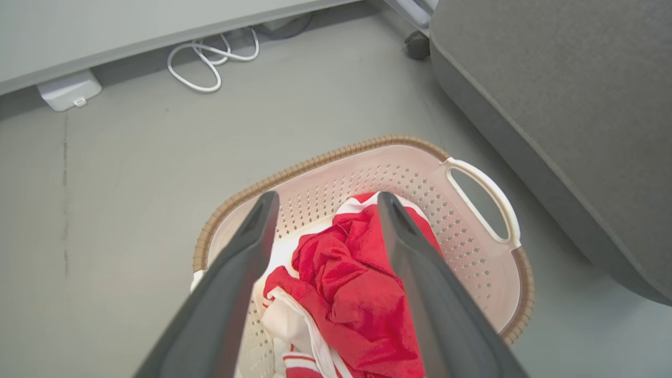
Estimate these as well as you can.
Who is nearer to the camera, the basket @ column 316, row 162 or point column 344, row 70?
The basket @ column 316, row 162.

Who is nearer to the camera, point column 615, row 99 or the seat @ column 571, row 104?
Point column 615, row 99.

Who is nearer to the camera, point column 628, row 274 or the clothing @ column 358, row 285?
The clothing @ column 358, row 285.

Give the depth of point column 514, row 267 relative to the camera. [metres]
0.255 m.

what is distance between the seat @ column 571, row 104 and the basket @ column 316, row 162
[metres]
0.309 m.

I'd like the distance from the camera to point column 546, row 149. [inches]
13.5 in.

